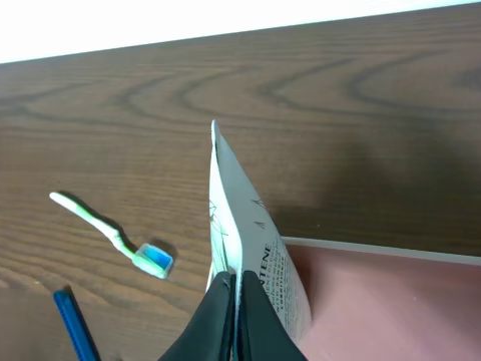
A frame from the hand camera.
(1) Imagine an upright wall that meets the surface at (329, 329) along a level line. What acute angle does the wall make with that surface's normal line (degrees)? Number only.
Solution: 1
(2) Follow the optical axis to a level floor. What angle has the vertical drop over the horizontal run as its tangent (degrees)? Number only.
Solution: 61
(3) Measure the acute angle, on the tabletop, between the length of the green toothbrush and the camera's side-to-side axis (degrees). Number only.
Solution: 28
